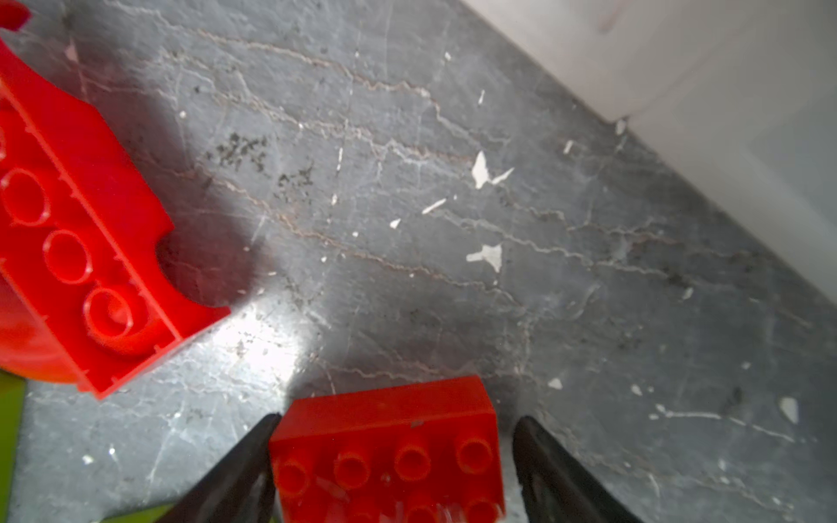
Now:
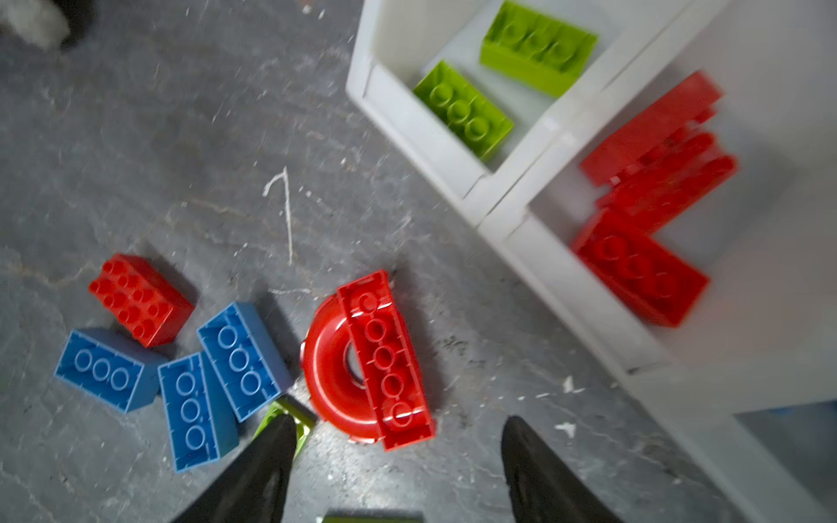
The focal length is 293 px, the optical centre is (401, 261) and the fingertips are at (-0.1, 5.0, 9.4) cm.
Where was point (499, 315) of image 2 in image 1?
[316, 61]
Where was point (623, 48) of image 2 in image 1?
out of view
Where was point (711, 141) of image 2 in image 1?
out of view
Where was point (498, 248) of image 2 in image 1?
out of view
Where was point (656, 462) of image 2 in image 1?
[652, 271]
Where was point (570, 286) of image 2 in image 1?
out of view
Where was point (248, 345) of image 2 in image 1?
out of view
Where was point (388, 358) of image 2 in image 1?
[40, 199]
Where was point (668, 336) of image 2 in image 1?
out of view
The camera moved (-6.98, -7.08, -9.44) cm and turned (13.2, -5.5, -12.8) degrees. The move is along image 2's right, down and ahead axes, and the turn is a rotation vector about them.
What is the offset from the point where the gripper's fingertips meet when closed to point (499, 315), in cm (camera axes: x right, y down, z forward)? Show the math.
Match in image 1: (316, 61)
Lens distortion: small
Corrected for the turn = (316, 61) rotated by (-13.2, 5.5, 12.8) degrees = (387, 141)
Parallax in y = 141 - 315 = -174 px
Pixels from centre = 141 - 261 = -120 px
Depth = (focal length * move down - pixels from centre * move ahead) / parallax = (293 * (-7.08) - (-120) * (-9.44)) / (-174) = (-2074.44 - 1132.8) / (-174) = -3207.24 / (-174) = 18.4 cm
Right of the camera: about 6.2 cm
Down from the camera: about 3.2 cm
From the fingertips = (right, down, depth) - fingertips = (6.2, 3.2, 18.4) - (-0.1, 5.0, 9.4) = (6.3, -1.8, 9.0) cm
Would closing now pinch that exact spot? no
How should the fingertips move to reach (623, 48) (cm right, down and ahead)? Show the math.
Match in image 1: out of view, so can't triangulate
Depth by eye: about 12.3 cm
Right of the camera: about 9.4 cm
Down from the camera: about -8.5 cm
From the fingertips = (right, down, depth) - fingertips = (9.4, -8.5, 12.3) - (-0.1, 5.0, 9.4) = (9.5, -13.5, 2.9) cm
Would closing now pinch that exact spot? no
